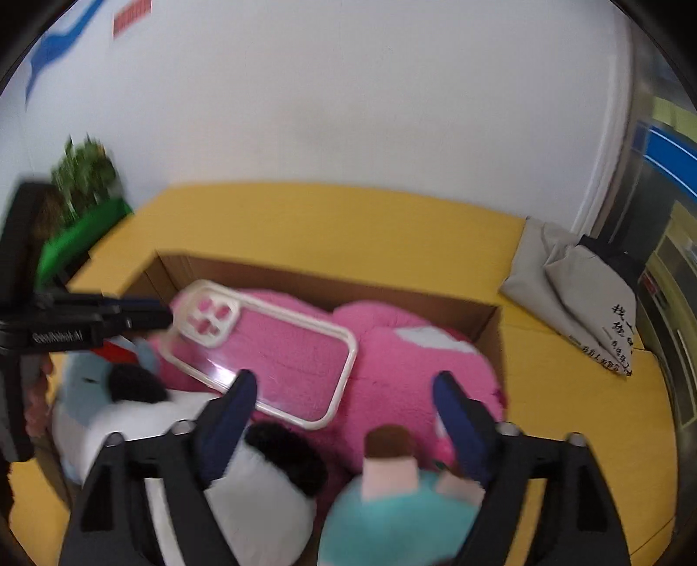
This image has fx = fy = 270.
Find the distance between the surface at <177, 432> and the camera. [cm] A rough figure will do. Spell it out.
six centimetres
Find the distance between the surface at <279, 98> and the camera. [cm] A rough figure will do. Spell it out.
fifty-three centimetres
Find the distance between the surface at <130, 269> and the camera. [cm] A rough figure will do. Spell it out.
forty-three centimetres
Find the distance between the surface at <136, 223> and the camera. [cm] A rough figure will do. Spell it out.
fifty-eight centimetres
Find the distance between the surface at <242, 82> and the camera. [cm] A rough figure will do. Spell it out.
fifty-one centimetres
Find the distance between the surface at <382, 204> and the camera. [cm] A rough figure will do. Spell it out.
fifty-nine centimetres
